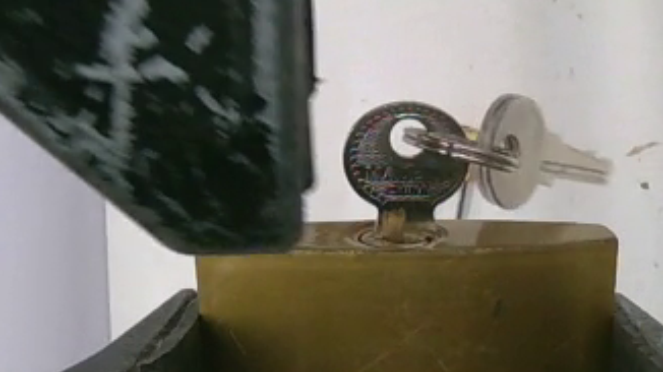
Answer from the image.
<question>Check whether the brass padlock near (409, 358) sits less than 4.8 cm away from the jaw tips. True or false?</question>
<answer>true</answer>
